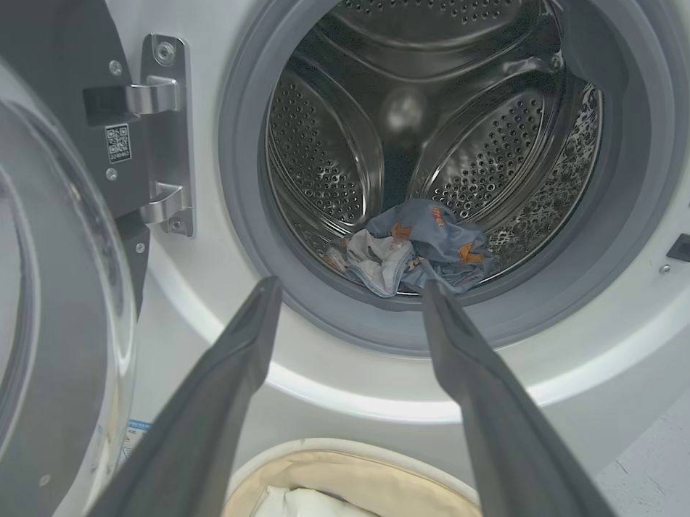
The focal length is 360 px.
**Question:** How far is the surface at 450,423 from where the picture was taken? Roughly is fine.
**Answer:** about 378mm

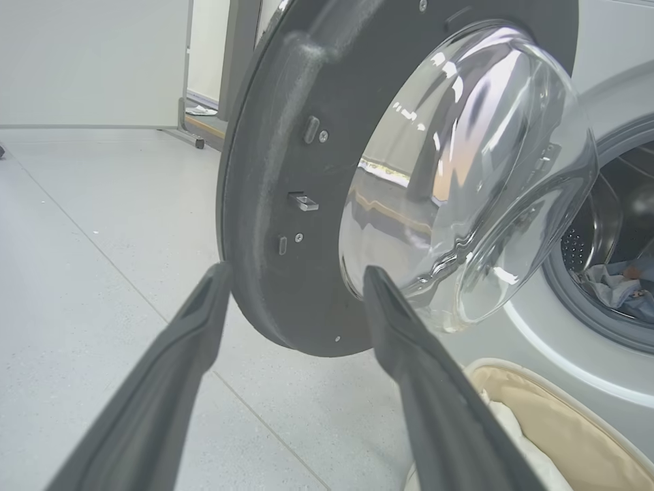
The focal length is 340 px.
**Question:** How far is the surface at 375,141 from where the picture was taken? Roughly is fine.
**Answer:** about 234mm

